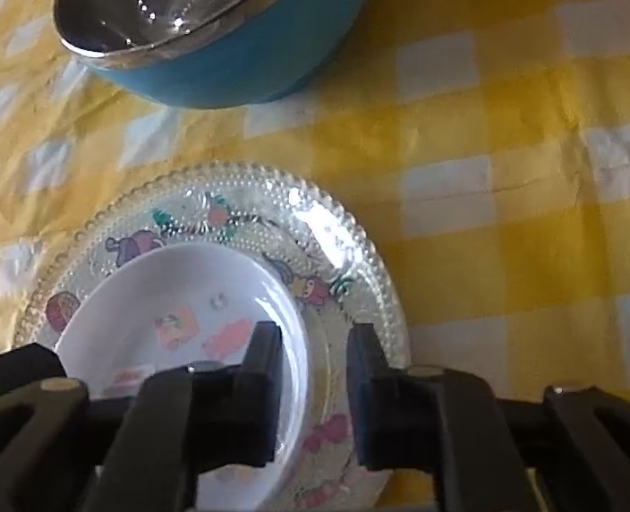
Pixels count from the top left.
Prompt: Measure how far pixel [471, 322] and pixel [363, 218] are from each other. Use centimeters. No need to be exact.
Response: Roughly 5 centimeters.

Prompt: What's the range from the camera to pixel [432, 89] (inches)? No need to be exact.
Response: Roughly 9 inches.

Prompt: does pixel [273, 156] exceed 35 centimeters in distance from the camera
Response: No.

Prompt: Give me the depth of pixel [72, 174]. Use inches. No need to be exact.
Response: Roughly 12 inches.

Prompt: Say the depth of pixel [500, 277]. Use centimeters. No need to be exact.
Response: Roughly 19 centimeters.

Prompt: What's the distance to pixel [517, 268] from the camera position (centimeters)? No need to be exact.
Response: Roughly 19 centimeters.

